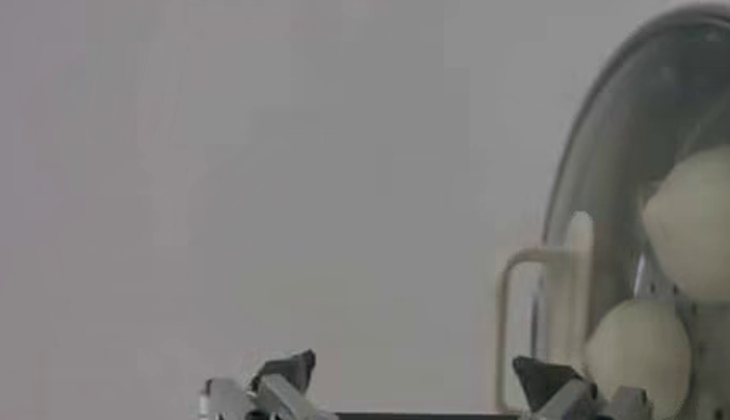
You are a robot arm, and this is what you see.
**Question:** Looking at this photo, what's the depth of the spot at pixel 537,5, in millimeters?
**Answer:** 560 mm

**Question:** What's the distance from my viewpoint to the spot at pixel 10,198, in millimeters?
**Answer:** 580 mm

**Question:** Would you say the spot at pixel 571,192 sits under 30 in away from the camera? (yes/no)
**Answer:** yes

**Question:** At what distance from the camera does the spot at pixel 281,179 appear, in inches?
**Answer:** 22.3 in

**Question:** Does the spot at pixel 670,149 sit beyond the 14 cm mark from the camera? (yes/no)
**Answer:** yes

